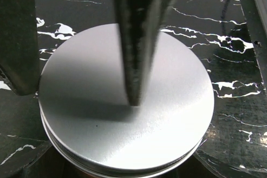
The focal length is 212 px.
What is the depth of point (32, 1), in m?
0.08
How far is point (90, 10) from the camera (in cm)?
23.3
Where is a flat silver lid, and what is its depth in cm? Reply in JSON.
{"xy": [173, 109], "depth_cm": 9.4}
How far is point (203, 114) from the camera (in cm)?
9.3
